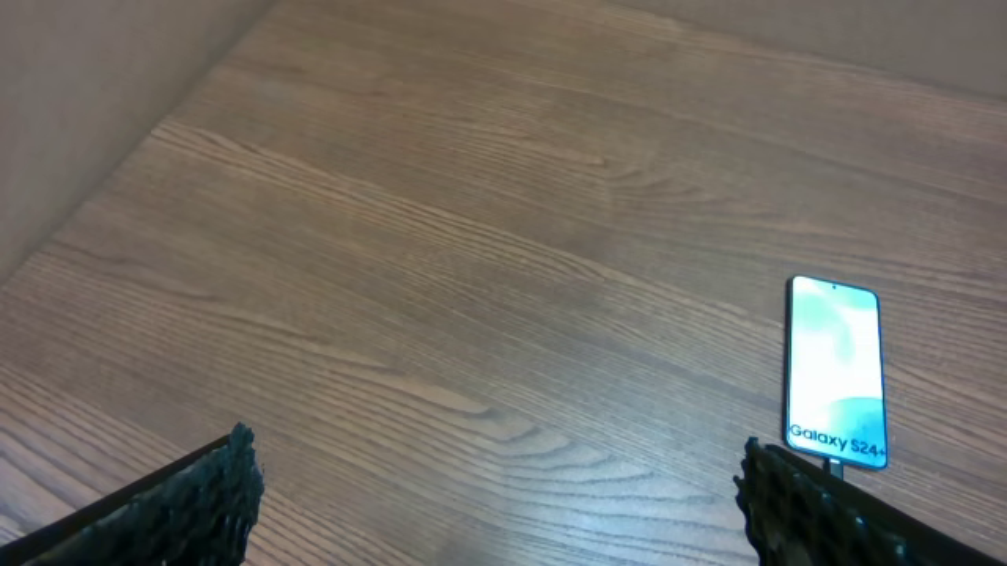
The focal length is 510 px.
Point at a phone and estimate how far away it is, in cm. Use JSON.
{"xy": [837, 426], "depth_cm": 39.9}
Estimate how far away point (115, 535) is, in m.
0.062
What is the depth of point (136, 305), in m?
0.455
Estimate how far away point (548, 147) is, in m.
0.540
